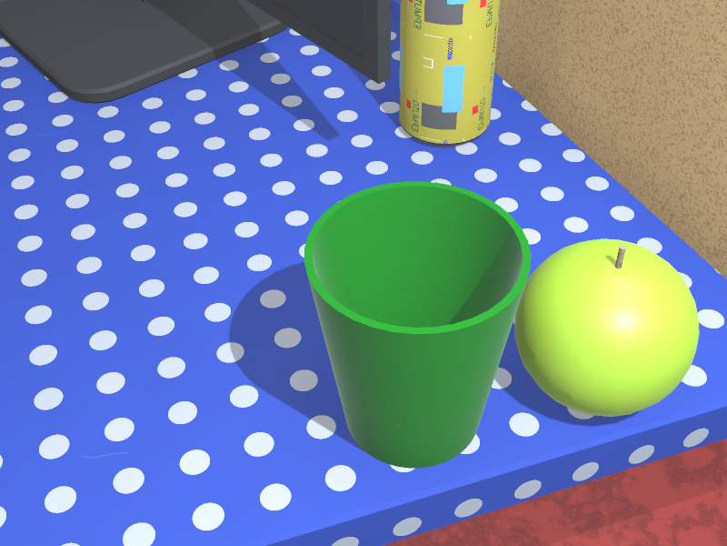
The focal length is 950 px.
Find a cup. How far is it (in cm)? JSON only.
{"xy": [415, 282], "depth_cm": 39.7}
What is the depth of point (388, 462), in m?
0.386
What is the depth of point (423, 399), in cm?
34.4
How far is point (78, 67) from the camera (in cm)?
59.5
